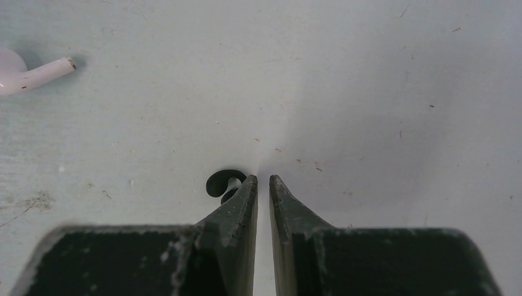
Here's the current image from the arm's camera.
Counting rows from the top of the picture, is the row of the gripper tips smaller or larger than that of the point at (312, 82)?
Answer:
larger
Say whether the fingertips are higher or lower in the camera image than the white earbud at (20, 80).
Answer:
lower
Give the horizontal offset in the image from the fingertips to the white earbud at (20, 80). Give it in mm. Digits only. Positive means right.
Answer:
-95
